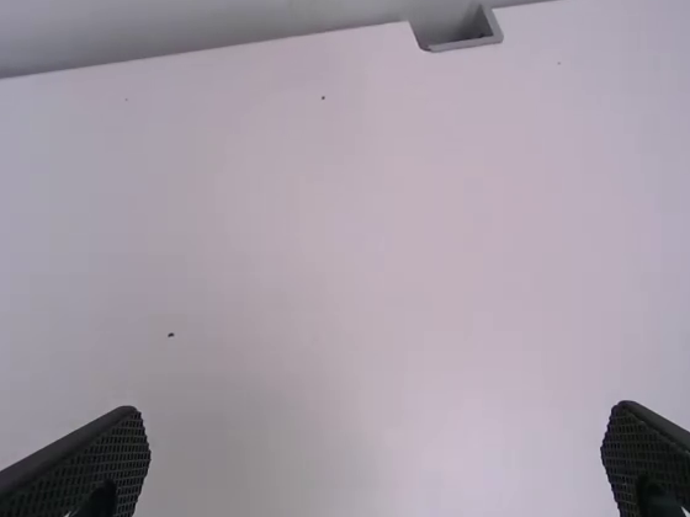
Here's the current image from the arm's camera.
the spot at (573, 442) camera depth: 0.259 m
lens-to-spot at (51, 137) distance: 0.291 m
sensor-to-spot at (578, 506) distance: 0.249 m
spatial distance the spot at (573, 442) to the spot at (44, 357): 0.284 m
